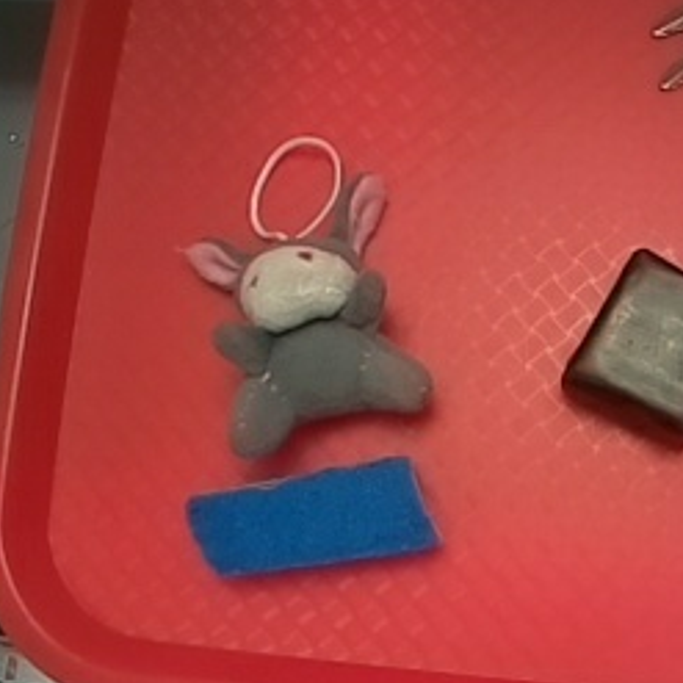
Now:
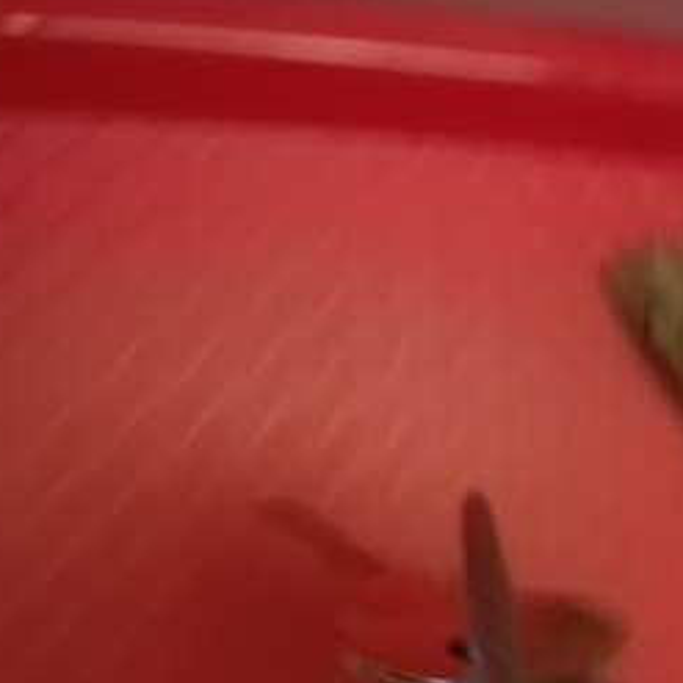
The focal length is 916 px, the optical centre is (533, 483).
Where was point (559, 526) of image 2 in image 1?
out of view
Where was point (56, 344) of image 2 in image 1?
out of view
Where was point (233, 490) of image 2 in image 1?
[677, 66]
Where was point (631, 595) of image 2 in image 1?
out of view
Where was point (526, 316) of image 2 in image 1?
out of view
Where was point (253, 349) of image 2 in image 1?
out of view
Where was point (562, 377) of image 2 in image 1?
out of view
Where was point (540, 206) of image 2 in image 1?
out of view
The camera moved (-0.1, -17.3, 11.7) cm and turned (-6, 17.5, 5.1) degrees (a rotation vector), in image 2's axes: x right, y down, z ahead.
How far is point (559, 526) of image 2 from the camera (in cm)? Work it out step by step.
In image 1: out of view, so can't triangulate
Estimated depth ≈ 18.5 cm
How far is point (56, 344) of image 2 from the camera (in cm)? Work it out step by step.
In image 1: out of view, so can't triangulate
Estimated depth ≈ 16.1 cm
